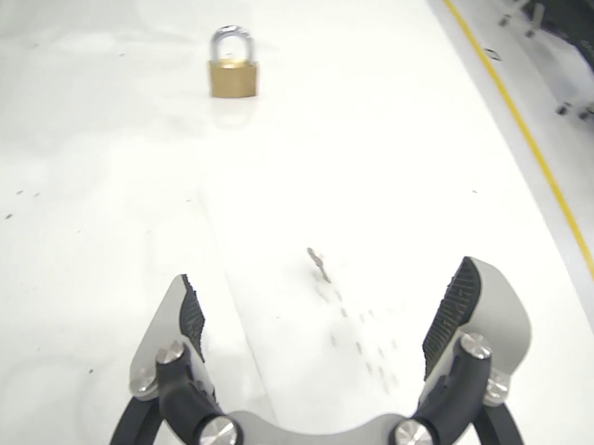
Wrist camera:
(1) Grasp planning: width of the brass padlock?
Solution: 0.042 metres
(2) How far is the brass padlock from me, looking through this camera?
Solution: 0.242 metres
